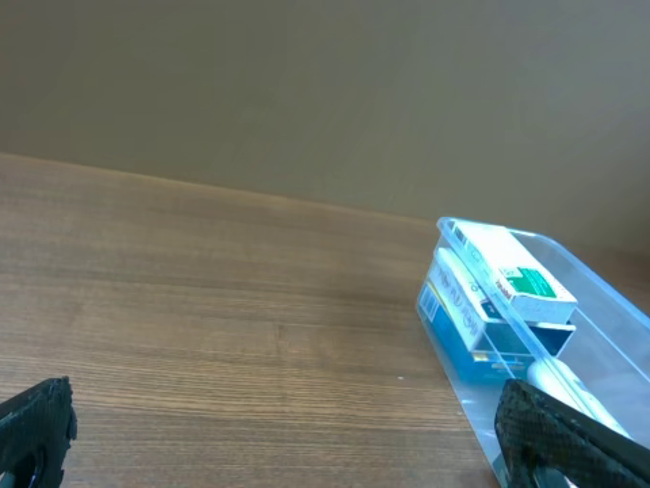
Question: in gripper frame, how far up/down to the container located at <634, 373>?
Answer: 16.2cm down

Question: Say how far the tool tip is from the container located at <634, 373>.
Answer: 36.2cm

